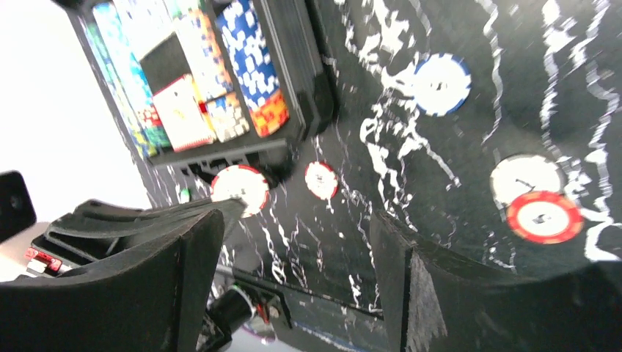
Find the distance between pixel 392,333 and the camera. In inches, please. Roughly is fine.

Roughly 4 inches.

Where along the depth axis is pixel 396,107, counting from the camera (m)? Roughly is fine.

It's 0.25 meters away.

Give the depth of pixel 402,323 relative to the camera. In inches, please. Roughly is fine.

Pixel 402,323 sits about 4 inches away.

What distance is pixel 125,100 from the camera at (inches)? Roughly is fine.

16 inches, roughly.

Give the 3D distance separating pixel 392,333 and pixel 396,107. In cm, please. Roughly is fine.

They're about 18 centimeters apart.

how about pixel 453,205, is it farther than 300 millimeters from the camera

no

